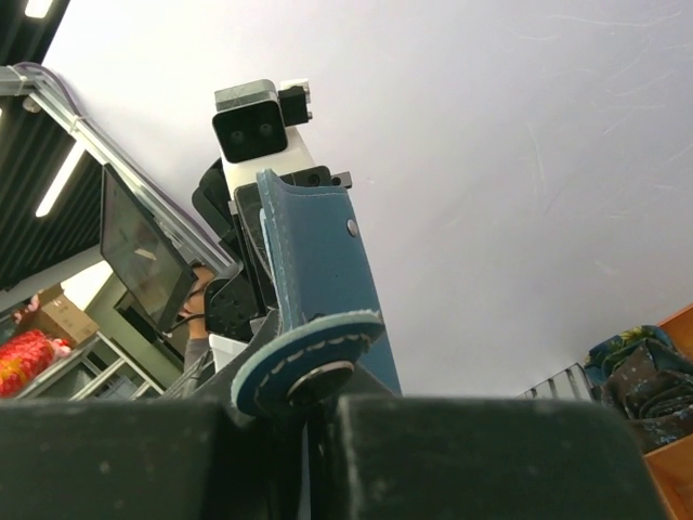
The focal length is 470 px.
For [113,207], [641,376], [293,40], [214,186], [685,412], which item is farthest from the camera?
[113,207]

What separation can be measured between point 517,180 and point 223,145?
466 millimetres

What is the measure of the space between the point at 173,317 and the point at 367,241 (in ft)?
1.11

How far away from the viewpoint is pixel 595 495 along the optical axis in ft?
0.10

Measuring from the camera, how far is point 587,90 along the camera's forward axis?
586 millimetres

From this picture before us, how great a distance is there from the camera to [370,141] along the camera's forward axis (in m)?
0.66

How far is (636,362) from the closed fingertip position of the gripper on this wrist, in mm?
512

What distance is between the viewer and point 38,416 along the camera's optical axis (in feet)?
0.10

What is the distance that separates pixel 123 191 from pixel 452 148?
0.45 metres

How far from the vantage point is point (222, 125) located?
0.27m

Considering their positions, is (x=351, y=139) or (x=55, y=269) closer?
(x=351, y=139)

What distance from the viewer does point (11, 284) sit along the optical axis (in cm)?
401.0

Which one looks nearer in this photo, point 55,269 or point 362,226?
point 362,226

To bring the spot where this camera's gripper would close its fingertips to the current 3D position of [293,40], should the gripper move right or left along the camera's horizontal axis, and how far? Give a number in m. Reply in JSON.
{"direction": "left", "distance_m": 0.055}

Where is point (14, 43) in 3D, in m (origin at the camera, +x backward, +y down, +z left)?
(-2.115, -1.044, 1.597)

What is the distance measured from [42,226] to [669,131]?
4.33 metres

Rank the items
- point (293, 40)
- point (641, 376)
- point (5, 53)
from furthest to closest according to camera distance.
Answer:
1. point (5, 53)
2. point (293, 40)
3. point (641, 376)

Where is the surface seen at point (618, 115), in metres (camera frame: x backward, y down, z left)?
(-0.589, -0.173, -0.325)

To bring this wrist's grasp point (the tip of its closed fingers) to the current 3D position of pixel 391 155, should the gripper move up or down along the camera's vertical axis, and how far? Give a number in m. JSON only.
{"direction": "up", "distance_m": 0.165}

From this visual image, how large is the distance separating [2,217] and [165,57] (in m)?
3.38

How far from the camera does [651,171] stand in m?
0.60

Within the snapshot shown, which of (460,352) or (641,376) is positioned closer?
(641,376)

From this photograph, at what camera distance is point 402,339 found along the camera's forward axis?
76.6 cm

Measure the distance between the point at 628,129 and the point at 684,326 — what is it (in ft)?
0.79

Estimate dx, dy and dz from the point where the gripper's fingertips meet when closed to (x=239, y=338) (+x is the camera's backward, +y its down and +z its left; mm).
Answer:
(-253, 49, 77)

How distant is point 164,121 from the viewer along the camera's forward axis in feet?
2.32

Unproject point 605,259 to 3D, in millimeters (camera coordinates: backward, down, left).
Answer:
(-656, -1, -346)
